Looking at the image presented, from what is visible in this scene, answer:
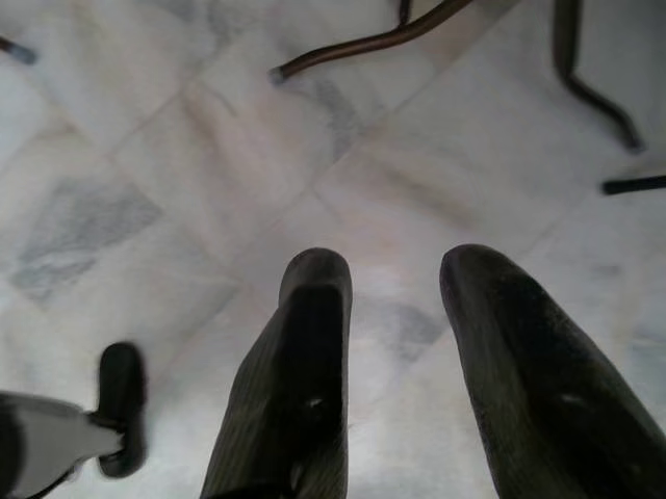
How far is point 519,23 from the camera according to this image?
79.4 cm

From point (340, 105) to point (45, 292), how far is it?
21.83 inches

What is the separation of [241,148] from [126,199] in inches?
7.92

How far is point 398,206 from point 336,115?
0.604 feet

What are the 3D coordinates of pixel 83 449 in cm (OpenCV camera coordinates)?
(-27.9, 22.4, 46.7)

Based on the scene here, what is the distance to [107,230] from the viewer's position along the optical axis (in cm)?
66.0

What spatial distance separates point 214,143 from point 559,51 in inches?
20.14

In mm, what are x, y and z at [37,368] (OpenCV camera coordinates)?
(-446, 181, 629)

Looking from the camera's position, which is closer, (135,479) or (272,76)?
(135,479)

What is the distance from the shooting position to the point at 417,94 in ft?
2.345

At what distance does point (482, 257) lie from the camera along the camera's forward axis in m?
0.094

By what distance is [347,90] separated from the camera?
708mm

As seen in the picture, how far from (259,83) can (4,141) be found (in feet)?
1.388

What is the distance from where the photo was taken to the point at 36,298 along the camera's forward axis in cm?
64.2

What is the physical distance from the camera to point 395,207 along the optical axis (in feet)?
2.234

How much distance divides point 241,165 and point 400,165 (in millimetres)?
259

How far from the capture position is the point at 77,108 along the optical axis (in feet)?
2.262

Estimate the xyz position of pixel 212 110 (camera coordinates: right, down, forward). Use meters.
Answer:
(-0.202, -0.230, 0.697)

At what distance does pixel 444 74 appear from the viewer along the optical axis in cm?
72.9
